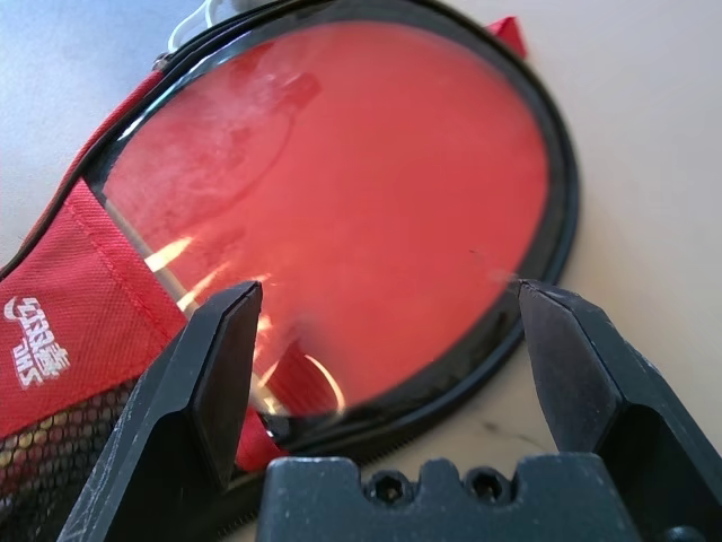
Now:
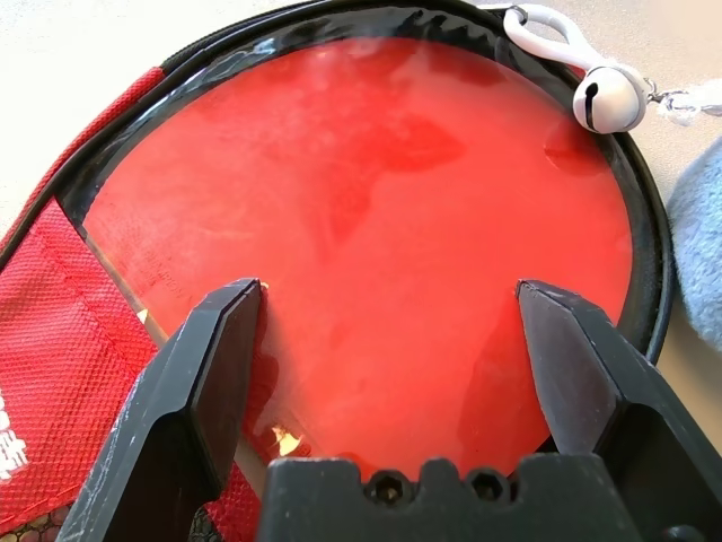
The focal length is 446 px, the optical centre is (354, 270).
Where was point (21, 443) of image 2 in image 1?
[64, 351]
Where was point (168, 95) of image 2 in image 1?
[167, 90]
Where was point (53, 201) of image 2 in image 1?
[81, 179]
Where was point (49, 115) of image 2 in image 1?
[77, 115]
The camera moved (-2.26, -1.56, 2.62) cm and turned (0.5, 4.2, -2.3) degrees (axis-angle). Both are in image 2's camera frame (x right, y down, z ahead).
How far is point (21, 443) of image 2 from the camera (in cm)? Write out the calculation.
Same point in image 1: (64, 351)
Lens distortion: small
Without the rotation = (64, 351) rotated by (-0.5, -4.2, 2.3) degrees = (11, 346)
Shift in y = 346 − 443 = -97 px
Pixels from centre = 346 − 270 = 76 px
Depth = (focal length × move down − pixels from centre × move ahead) / shift = (446 × (-1.56) − 76 × 2.62) / (-97) = (-695.76 − 199.12) / (-97) = -894.88 / (-97) = 9.2 cm
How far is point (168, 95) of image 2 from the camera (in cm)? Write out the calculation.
Same point in image 1: (167, 90)
Lens distortion: small
Without the rotation = (167, 90) rotated by (-0.5, -4.2, 2.3) degrees = (136, 80)
Shift in x = 136 − 168 = -32 px
Pixels from centre = 136 − 354 = -218 px
Depth = (focal length × move right − pixels from centre × move ahead) / shift = (446 × (-2.26) − (-218) × 2.62) / (-32) = (-1007.96 − (-571.16)) / (-32) = -436.8 / (-32) = 13.7 cm
